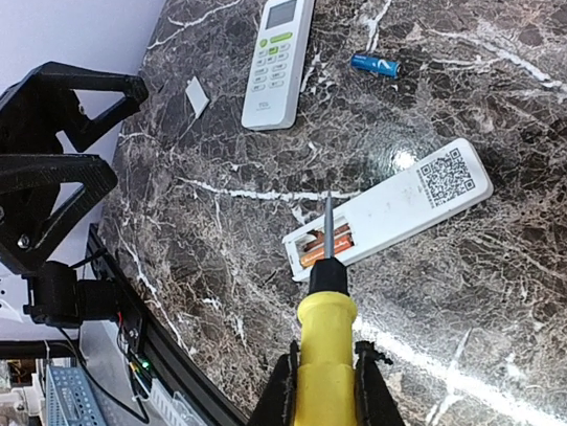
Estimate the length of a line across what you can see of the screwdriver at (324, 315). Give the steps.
Physical size ~ 1.8 cm
Edges: (298, 315), (356, 315)
Size in pixels = 356 - 298 = 58 px
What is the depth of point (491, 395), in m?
0.174
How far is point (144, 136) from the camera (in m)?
0.483
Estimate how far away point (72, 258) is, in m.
0.591
